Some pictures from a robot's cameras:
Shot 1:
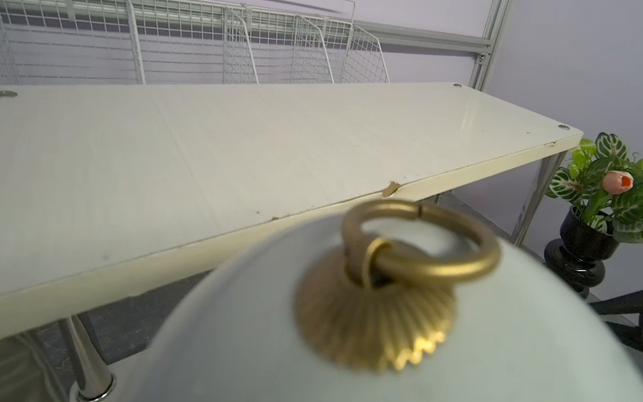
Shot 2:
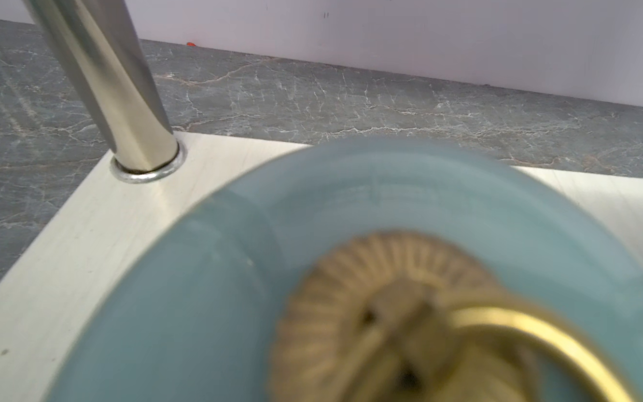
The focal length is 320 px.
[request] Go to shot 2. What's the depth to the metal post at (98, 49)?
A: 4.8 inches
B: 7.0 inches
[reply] A
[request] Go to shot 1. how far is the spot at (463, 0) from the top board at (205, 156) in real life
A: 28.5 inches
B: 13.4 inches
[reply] A
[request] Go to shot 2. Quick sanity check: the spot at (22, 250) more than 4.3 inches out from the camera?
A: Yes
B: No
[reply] A
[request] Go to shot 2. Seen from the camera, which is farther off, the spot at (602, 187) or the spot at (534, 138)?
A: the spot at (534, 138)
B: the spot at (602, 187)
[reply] A
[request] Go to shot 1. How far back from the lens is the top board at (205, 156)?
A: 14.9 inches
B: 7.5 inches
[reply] B
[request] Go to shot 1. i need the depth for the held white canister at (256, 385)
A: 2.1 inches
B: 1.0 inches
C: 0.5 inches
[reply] A
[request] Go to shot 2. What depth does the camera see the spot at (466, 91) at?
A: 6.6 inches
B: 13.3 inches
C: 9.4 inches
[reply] B
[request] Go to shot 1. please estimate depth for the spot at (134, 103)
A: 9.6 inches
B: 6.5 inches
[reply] A
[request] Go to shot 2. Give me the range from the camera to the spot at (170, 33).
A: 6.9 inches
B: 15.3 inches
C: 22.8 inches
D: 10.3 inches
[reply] B
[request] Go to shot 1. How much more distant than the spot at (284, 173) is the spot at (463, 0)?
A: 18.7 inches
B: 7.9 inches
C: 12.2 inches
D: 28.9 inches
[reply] A
